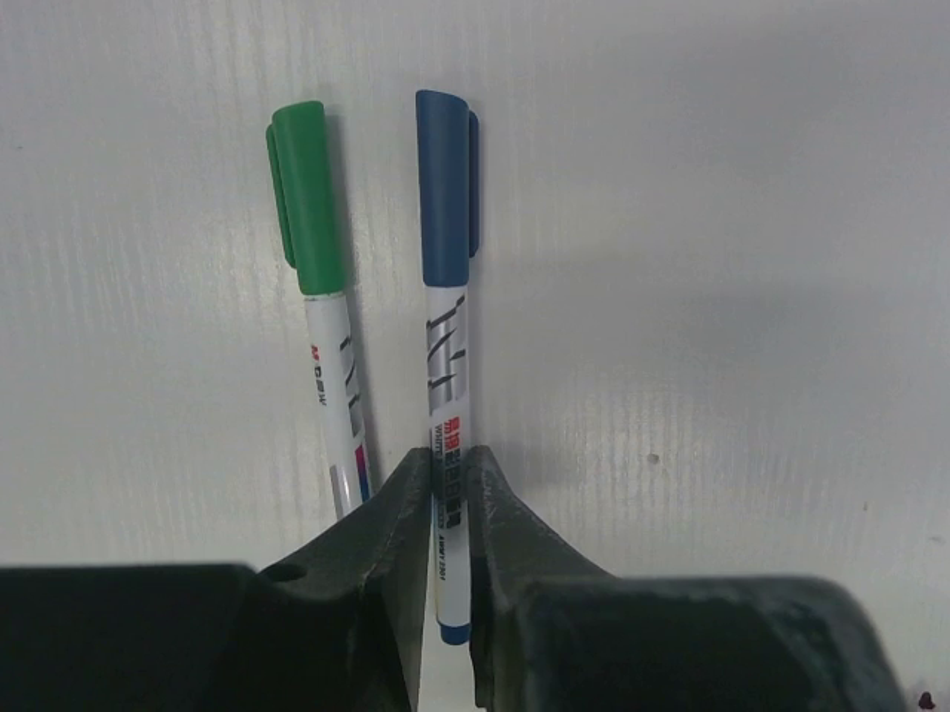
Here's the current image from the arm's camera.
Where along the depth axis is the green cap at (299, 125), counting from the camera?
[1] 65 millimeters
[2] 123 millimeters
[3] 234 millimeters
2
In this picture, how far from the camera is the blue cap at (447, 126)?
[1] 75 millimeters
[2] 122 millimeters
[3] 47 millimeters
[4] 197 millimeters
2
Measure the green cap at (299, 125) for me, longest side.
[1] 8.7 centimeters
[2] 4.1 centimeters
2
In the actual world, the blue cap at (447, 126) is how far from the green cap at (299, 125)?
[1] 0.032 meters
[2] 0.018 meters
1
